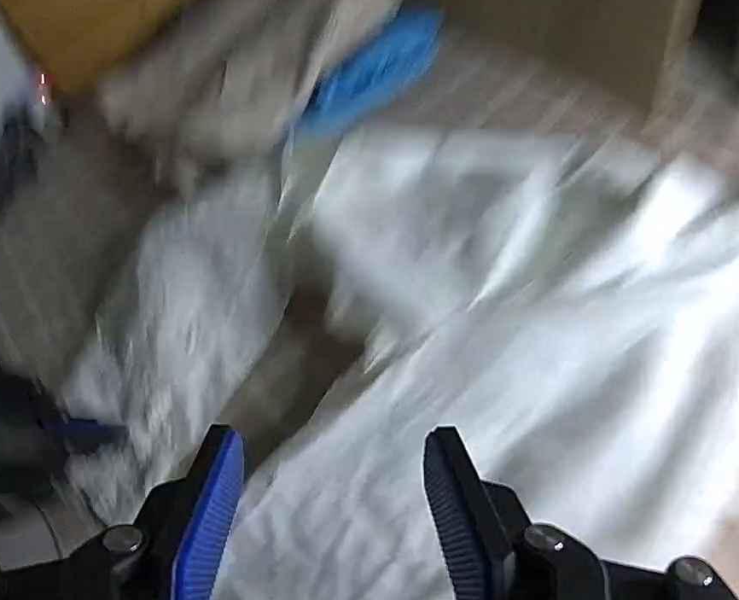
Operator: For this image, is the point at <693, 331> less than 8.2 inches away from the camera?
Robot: No
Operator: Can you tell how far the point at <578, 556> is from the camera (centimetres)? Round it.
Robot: 7 centimetres
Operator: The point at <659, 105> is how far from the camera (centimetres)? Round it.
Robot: 38 centimetres
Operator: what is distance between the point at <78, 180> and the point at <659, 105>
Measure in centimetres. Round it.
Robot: 57 centimetres
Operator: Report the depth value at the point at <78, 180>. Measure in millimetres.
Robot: 481 millimetres
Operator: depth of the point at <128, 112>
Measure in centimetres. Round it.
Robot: 41 centimetres
